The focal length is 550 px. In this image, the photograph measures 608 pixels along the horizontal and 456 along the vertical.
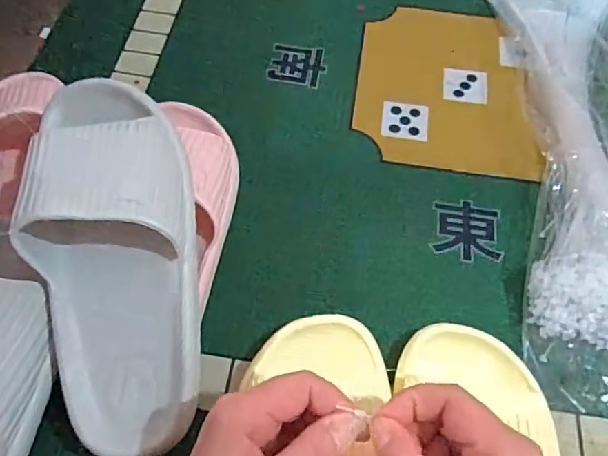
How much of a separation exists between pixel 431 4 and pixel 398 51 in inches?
3.92

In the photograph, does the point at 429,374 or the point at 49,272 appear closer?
the point at 49,272

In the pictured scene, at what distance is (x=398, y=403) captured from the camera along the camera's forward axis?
27.7 centimetres

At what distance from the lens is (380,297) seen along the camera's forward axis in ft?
1.409

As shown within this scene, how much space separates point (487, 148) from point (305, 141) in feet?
0.566

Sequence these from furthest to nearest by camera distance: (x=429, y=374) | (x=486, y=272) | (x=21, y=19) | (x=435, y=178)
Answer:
(x=21, y=19)
(x=435, y=178)
(x=486, y=272)
(x=429, y=374)

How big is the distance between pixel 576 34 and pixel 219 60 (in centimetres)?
37.0

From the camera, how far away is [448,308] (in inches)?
16.90

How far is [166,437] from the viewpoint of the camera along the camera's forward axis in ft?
1.089

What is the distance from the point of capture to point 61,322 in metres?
0.347

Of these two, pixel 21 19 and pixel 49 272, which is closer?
pixel 49 272

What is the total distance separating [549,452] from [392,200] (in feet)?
0.742

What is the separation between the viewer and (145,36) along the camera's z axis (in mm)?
583

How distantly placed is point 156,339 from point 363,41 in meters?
0.391

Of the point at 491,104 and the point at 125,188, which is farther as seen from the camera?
the point at 491,104

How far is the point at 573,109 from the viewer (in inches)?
19.59

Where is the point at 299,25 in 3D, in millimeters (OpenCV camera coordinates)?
(-5, -222, 598)

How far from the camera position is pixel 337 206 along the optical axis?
1.539ft

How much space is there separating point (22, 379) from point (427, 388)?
0.807 ft

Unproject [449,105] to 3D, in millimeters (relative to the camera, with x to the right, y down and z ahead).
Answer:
(145, -122, 542)

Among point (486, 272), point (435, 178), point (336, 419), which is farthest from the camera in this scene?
point (435, 178)

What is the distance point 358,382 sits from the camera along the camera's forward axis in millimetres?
366

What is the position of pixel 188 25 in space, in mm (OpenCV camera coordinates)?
(-124, -218, 586)
